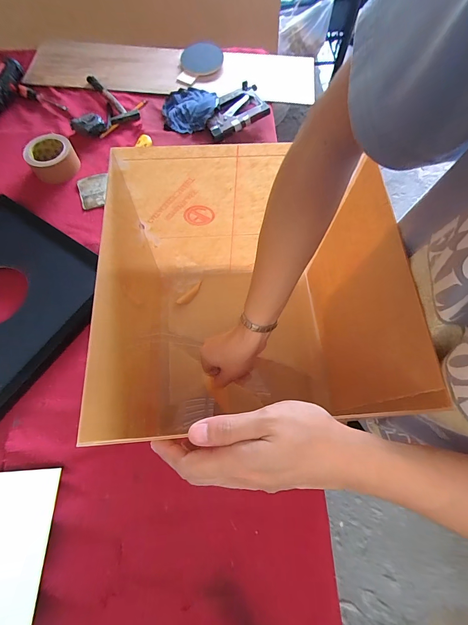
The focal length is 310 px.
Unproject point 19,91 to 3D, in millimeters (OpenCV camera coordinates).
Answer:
(-574, -590, 819)

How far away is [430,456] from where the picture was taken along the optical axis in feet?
0.757

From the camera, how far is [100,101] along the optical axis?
0.837 meters

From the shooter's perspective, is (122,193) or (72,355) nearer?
(122,193)

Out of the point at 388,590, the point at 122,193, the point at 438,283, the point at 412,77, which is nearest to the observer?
the point at 412,77

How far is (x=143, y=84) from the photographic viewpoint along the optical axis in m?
0.870

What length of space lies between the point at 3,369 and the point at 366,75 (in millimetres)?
641

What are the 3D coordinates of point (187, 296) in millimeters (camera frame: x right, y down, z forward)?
(-91, -30, 594)

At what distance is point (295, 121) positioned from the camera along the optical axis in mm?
929

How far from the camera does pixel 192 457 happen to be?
23.7 cm

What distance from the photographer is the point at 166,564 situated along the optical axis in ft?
1.502

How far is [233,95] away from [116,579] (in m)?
1.041

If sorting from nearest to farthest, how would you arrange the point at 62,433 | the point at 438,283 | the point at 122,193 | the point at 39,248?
the point at 438,283 → the point at 122,193 → the point at 62,433 → the point at 39,248

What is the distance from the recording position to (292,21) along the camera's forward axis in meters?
1.493

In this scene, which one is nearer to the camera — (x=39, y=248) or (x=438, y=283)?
(x=438, y=283)

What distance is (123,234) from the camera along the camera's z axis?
19.17 inches

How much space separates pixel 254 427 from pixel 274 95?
1114 millimetres

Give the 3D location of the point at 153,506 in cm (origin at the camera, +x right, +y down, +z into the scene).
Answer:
(-12.7, 30.6, 48.6)

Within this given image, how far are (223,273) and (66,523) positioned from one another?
1.623ft

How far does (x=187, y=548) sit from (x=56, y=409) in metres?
0.313

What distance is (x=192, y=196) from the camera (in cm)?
42.4

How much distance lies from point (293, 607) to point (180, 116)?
1036mm

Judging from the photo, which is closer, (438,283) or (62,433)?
(438,283)
